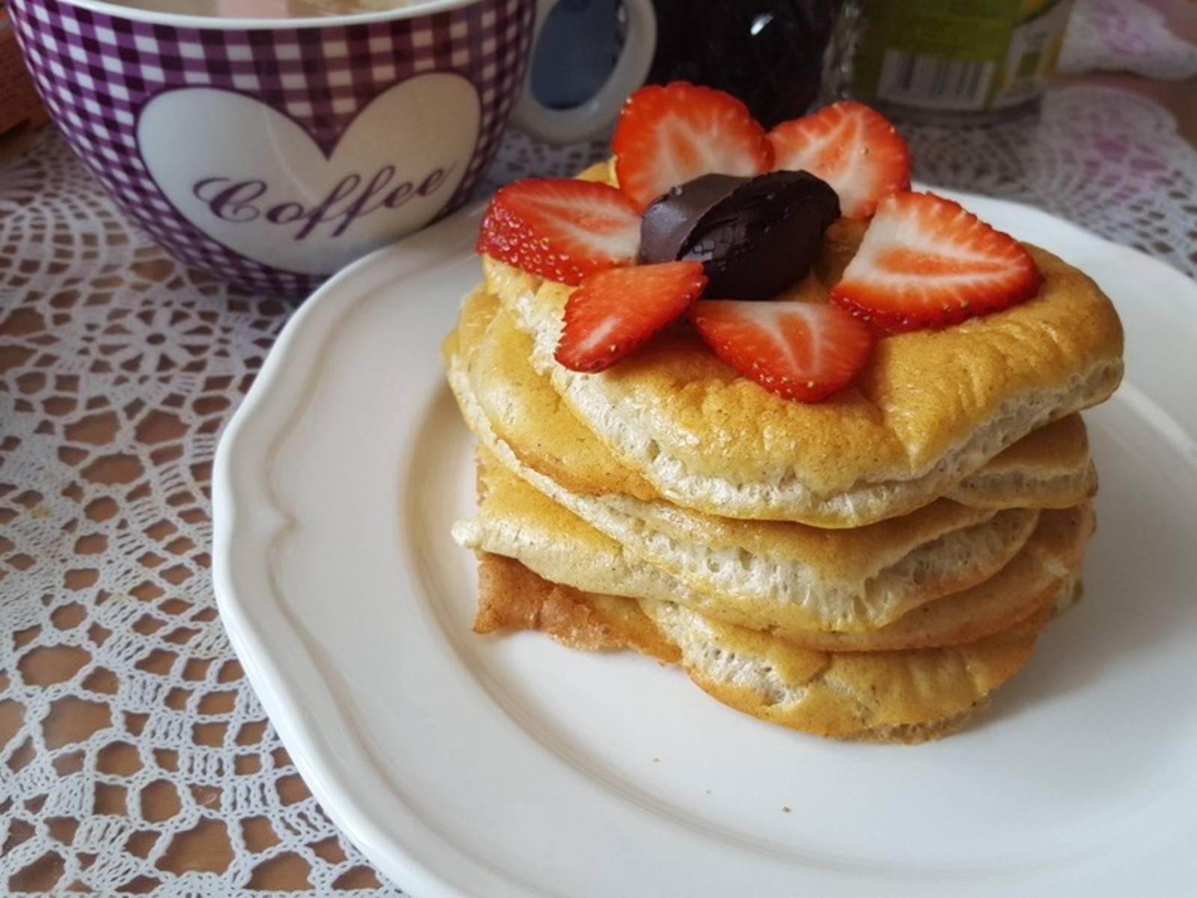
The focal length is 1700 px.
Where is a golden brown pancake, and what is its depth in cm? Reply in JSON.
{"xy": [600, 468], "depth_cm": 26.9}
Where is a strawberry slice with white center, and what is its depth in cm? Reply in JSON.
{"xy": [934, 267], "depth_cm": 28.1}
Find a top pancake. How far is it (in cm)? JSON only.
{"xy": [847, 430], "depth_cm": 25.4}
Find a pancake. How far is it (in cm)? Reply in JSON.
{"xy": [757, 550], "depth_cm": 26.4}
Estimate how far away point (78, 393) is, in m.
0.347
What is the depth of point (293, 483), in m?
0.298
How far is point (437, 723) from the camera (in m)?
0.264
